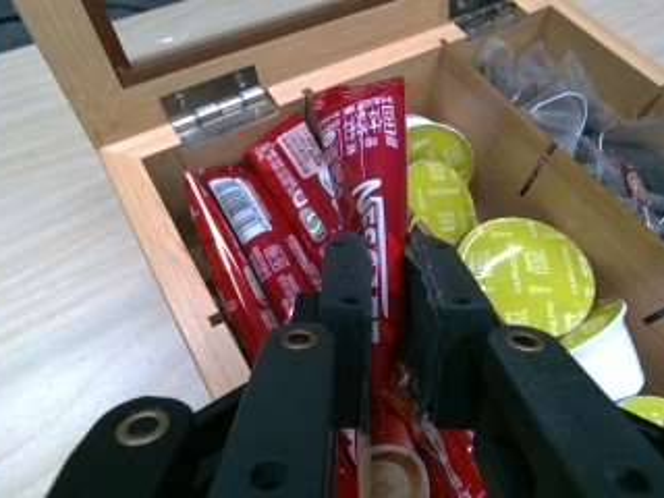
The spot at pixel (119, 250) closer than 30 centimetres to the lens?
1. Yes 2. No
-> 1. Yes
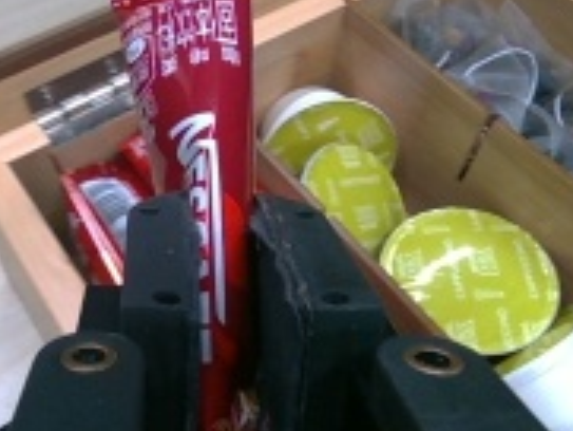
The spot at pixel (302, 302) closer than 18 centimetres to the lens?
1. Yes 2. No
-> 1. Yes
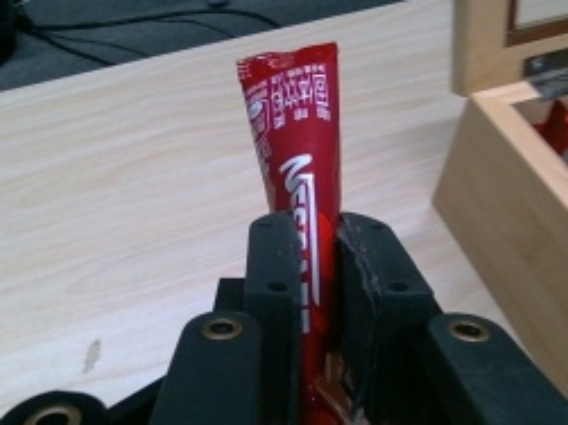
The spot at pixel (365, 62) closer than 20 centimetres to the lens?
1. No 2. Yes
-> 1. No
